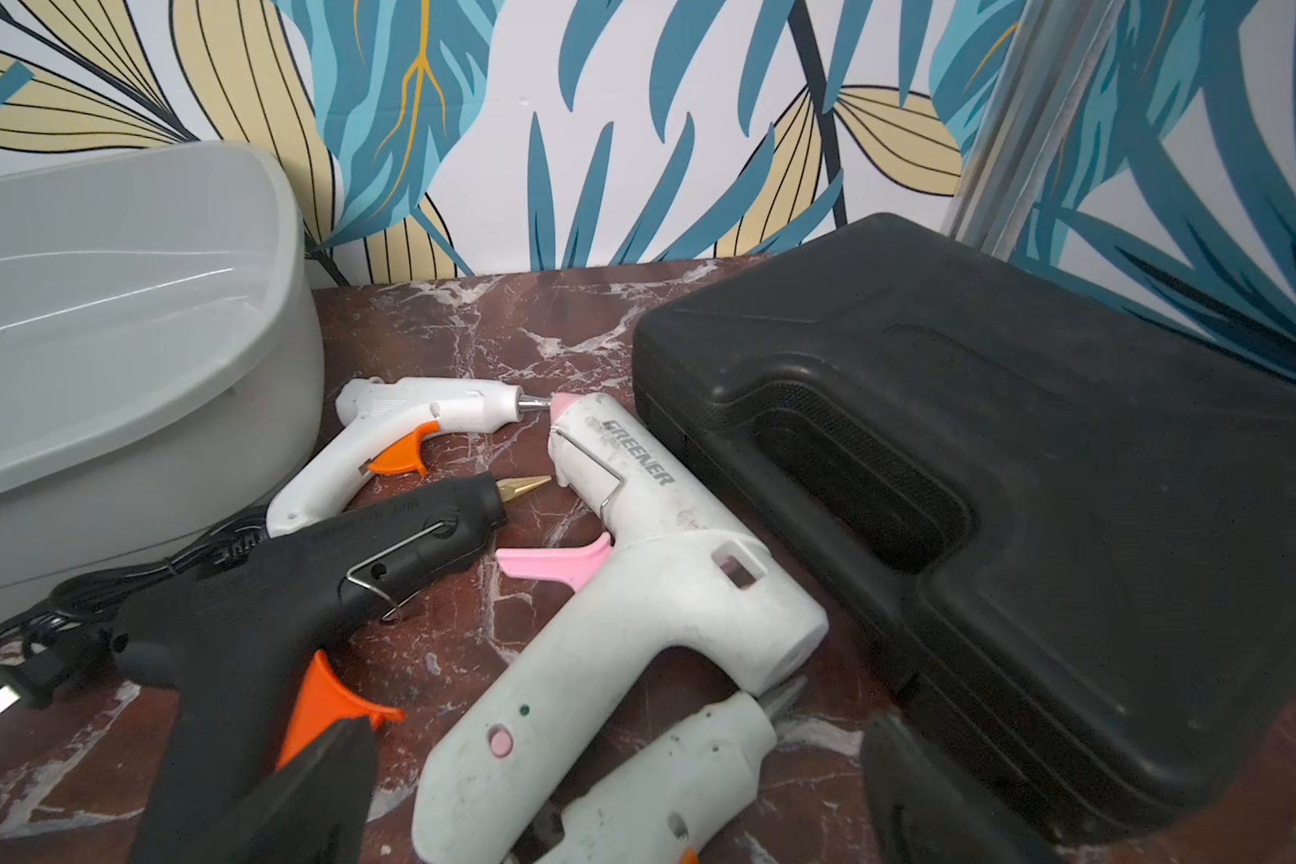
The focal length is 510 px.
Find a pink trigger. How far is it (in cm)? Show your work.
Location: (568, 566)
Opposite edges: (506, 574), (606, 559)
Span in the image = √((606 - 506)² + (574 - 559)²) = 101 px
Physical span ≈ 4.1 cm
Distance from the camera = focal length · physical span / span in the image = 510 · 4.1 / 101 = 20.7 cm
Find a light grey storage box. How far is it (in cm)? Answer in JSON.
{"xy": [110, 337], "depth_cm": 35.8}
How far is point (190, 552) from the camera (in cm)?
22.3
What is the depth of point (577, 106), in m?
0.370
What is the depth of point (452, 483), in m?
0.233
